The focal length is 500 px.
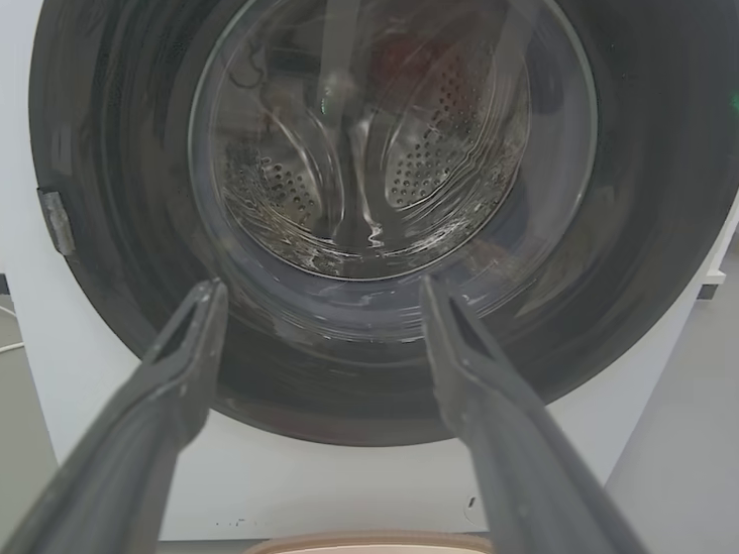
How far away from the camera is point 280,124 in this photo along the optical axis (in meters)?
0.39

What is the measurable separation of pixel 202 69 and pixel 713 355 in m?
1.14

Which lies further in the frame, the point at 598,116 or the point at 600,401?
the point at 600,401

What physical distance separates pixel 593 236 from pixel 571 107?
0.10 m

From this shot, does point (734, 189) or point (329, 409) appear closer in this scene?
point (734, 189)

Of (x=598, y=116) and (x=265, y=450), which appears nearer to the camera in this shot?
(x=598, y=116)

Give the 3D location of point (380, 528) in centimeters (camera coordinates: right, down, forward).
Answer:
(1.2, 29.8, 59.3)

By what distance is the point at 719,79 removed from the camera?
1.084ft

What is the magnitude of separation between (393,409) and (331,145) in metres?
0.24

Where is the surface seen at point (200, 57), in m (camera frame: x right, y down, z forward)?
(-0.115, -0.150, 0.324)

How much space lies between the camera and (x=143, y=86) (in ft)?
1.03

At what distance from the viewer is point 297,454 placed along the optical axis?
0.52m

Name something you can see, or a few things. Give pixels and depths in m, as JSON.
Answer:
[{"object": "door", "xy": [115, 167], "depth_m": 0.330}]

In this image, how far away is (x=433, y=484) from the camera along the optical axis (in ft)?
1.85

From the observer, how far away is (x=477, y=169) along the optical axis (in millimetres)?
441

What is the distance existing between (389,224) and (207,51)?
21.4cm

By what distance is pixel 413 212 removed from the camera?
0.46 meters

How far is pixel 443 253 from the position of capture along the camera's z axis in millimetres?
476
